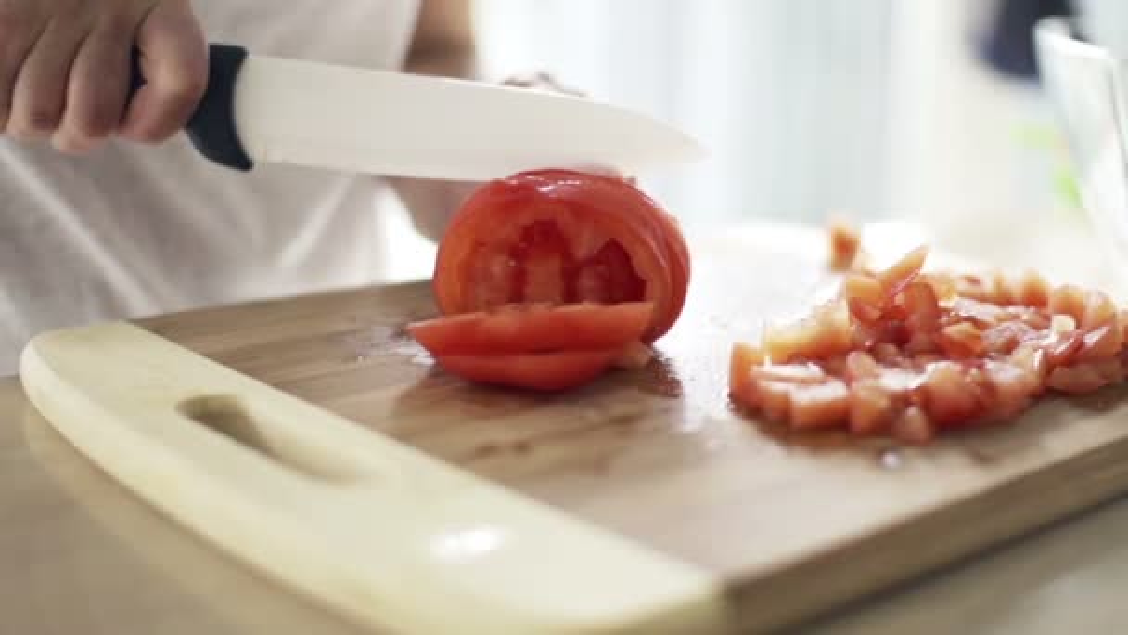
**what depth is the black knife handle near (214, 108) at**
about 624 millimetres

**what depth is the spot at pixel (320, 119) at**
about 638 millimetres

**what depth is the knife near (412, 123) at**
about 645 millimetres

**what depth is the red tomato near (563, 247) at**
about 629 millimetres

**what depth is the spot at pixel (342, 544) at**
about 473 millimetres

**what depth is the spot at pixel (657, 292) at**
about 624 millimetres

